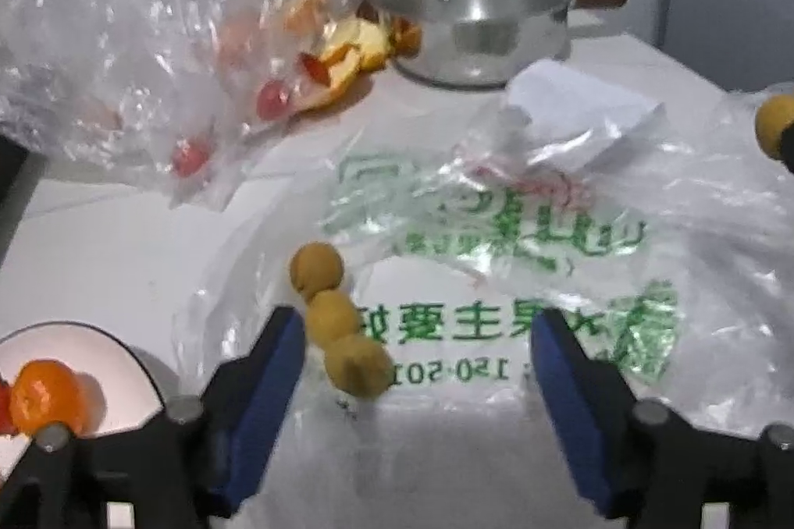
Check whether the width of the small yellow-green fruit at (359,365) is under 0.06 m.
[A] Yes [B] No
[A]
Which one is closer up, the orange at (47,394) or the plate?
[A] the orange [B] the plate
[A]
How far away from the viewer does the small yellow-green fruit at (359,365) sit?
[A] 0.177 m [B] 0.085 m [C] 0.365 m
[A]
